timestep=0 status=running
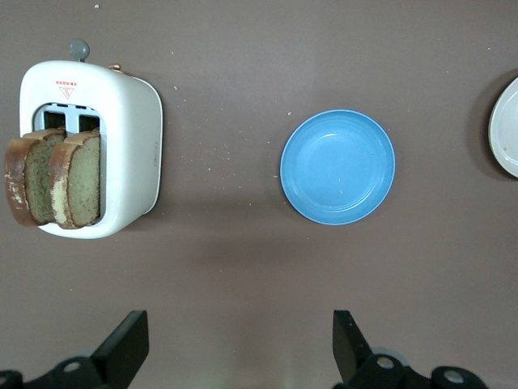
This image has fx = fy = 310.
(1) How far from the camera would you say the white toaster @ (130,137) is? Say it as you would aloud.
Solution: Forty centimetres
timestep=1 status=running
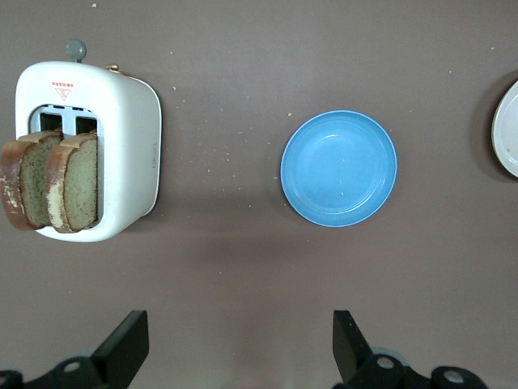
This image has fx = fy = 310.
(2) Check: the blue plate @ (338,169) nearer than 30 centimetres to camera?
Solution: No
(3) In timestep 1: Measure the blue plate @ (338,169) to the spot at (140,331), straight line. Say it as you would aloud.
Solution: Forty-six centimetres
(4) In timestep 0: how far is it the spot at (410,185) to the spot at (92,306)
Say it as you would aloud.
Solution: Sixty-five centimetres
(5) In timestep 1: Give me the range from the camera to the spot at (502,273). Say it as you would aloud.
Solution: Sixty centimetres
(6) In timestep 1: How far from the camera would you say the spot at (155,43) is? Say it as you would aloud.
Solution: Fifty centimetres
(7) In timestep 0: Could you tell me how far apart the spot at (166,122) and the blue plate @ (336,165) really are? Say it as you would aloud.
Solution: Thirty centimetres
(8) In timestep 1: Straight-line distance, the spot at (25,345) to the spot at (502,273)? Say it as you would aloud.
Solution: Ninety-five centimetres
